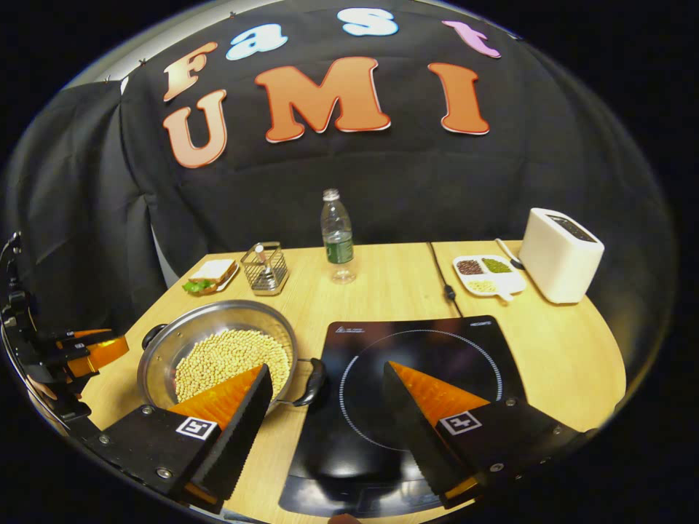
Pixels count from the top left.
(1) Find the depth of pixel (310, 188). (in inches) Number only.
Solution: 26
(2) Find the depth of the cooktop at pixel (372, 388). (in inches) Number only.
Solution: 10
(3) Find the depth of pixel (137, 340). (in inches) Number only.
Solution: 15
